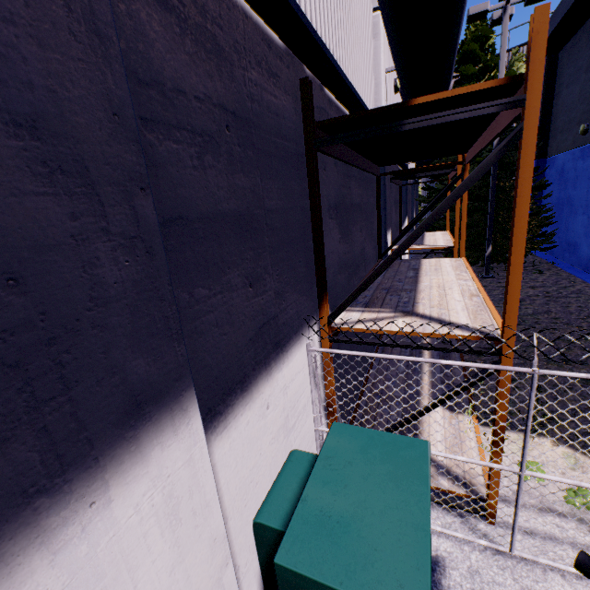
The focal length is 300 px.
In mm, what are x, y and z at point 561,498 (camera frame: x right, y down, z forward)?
(3191, 2431, 3527)

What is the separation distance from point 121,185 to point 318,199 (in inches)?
93.6

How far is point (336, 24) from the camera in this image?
157 inches

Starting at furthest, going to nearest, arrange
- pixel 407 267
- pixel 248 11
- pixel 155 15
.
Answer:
pixel 407 267, pixel 248 11, pixel 155 15

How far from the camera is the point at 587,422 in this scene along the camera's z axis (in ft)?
15.1

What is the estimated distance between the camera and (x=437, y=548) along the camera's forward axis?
3158mm

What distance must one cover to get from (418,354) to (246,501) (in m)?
5.53

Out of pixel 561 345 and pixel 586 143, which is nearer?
pixel 561 345

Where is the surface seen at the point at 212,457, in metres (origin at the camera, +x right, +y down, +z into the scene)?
(-0.51, 1.00, 1.82)

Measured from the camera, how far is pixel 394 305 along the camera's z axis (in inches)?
159

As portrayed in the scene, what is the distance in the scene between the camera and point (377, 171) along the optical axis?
21.5 feet

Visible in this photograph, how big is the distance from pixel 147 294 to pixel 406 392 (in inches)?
210

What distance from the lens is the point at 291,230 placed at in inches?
111

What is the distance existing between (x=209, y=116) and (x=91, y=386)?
1.57 meters

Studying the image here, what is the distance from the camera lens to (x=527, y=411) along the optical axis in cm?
252

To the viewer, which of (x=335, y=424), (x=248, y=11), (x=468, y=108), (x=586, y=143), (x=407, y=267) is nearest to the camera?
(x=248, y=11)

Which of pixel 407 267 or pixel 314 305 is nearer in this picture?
pixel 314 305

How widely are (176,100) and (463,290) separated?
4.30 meters

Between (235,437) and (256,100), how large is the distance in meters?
2.45

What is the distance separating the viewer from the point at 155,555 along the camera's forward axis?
46.7 inches

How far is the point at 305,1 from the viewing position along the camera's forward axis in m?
3.02

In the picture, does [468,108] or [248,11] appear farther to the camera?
[468,108]

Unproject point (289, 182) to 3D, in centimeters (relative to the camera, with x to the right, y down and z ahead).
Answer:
(-6, -104, 274)
